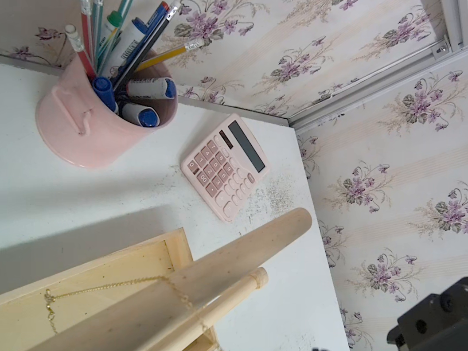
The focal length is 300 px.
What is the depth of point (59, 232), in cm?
30.2
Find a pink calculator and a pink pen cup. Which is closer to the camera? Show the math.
Pink calculator: at (227, 166), depth: about 49.8 cm
Pink pen cup: at (85, 133), depth: about 27.3 cm
Comparison: 27.3 < 49.8
Answer: pink pen cup
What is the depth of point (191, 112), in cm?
49.3
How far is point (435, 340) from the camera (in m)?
0.111
